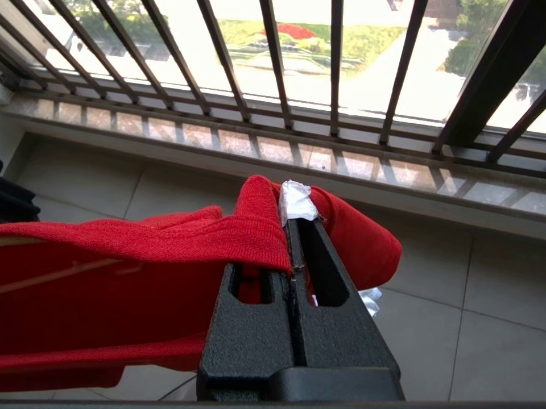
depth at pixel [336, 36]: 75.0 cm.
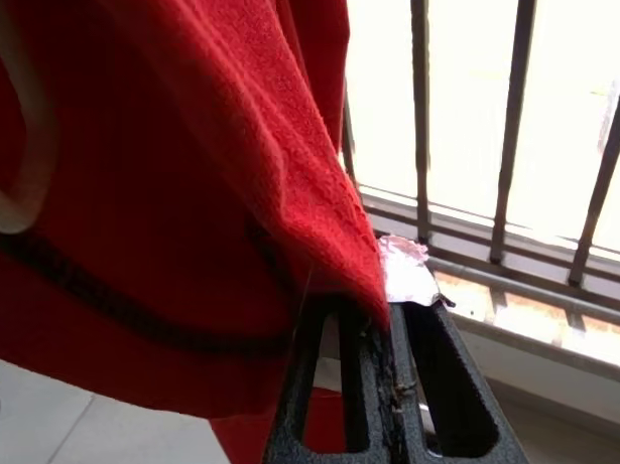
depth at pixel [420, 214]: 114.7 cm.
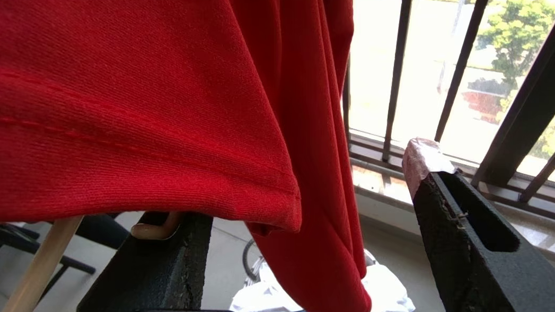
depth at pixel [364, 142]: 113.7 cm.
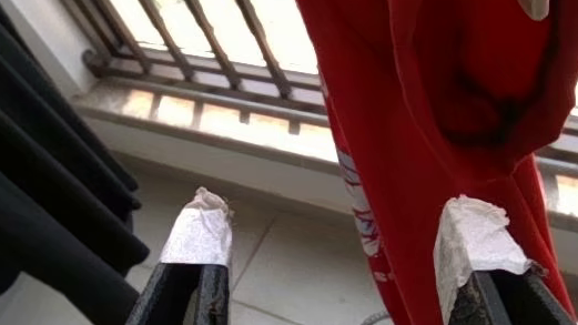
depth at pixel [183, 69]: 167.3 cm.
